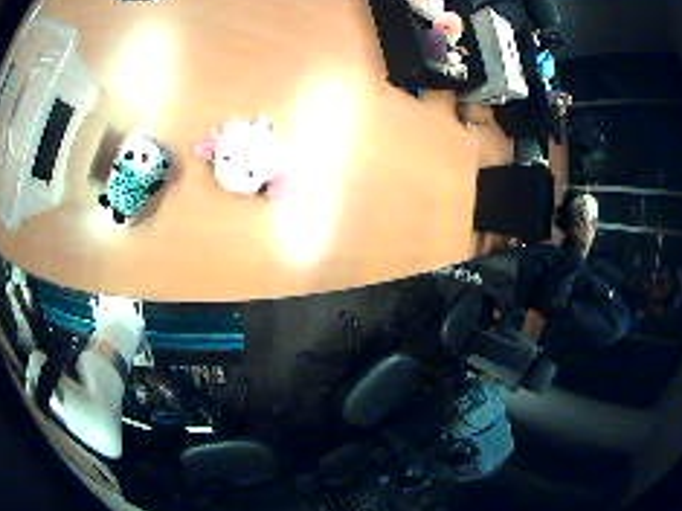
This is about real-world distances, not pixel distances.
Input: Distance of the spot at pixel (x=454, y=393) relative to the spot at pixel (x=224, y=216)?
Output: About 137.6 centimeters.
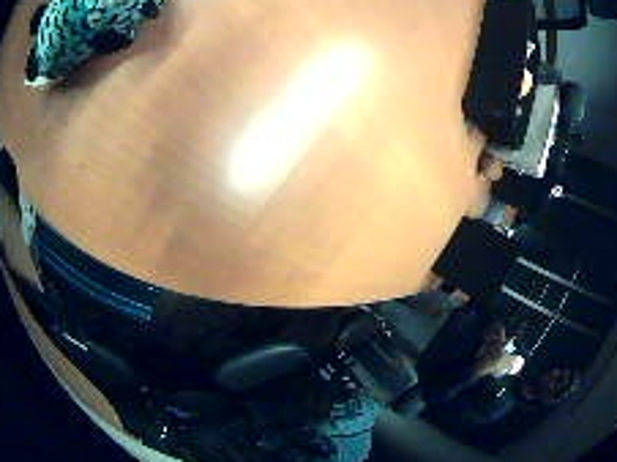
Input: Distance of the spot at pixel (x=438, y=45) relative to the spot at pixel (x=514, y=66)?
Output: About 21.5 centimeters.
